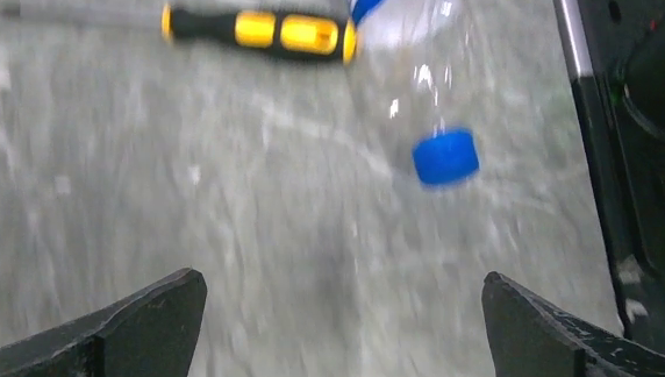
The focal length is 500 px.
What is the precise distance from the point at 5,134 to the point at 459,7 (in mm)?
246

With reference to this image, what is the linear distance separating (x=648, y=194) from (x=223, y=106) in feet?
0.757

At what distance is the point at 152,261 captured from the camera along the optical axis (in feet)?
0.826

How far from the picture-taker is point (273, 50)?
0.888ft

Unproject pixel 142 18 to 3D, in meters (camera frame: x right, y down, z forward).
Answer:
(-0.108, -0.097, 0.301)

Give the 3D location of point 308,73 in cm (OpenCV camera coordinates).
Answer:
(-1.3, -6.4, 28.8)

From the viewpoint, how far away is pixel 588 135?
271mm

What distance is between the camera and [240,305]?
0.244 meters

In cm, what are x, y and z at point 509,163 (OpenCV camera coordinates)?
(9.7, -1.3, 26.9)

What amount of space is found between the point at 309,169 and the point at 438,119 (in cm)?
7.3

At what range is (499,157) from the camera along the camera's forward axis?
0.270 metres

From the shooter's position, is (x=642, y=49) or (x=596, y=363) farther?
(x=642, y=49)

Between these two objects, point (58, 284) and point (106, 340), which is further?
point (58, 284)

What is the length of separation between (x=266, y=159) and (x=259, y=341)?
0.307ft

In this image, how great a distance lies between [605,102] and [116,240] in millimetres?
271

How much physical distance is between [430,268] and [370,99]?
0.097 m

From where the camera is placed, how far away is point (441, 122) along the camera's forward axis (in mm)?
238

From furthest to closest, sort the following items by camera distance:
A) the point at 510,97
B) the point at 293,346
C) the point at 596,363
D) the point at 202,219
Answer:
the point at 510,97, the point at 202,219, the point at 293,346, the point at 596,363

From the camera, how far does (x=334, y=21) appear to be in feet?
0.873

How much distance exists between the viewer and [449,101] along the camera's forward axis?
0.244m

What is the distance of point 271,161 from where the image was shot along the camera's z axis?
0.270 metres

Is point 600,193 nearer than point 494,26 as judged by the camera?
Yes

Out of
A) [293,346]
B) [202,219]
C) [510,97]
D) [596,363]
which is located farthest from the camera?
[510,97]
